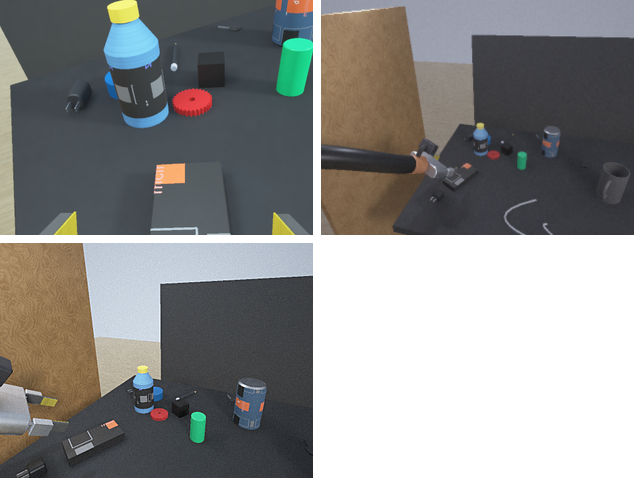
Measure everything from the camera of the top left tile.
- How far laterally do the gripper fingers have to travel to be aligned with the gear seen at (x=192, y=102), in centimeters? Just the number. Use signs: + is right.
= 2.3
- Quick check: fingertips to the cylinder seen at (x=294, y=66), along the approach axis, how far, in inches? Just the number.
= 9.0
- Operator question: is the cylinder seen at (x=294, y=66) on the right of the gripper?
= yes
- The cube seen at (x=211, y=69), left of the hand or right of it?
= right
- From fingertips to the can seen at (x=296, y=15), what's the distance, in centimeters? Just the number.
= 41.8
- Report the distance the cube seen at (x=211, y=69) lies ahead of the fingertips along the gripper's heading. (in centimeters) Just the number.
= 27.6
